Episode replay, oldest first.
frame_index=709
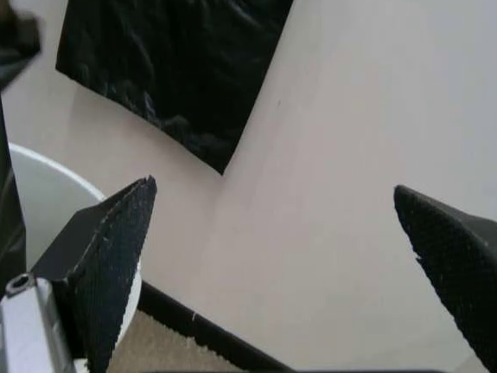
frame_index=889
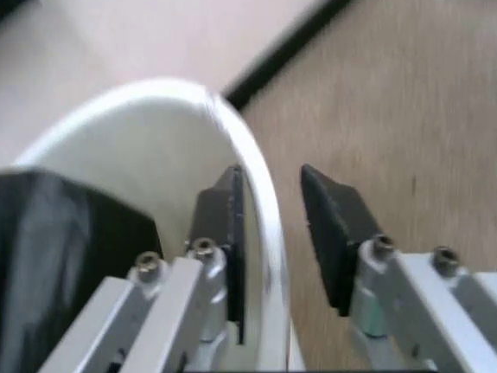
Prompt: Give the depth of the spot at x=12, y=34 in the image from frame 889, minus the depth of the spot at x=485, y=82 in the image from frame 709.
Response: -17 centimetres

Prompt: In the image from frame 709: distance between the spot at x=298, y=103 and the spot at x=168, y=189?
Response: 34 centimetres

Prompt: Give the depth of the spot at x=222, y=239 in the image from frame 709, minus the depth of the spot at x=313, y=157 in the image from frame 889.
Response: 10 centimetres

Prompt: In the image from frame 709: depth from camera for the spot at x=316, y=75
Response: 58 centimetres

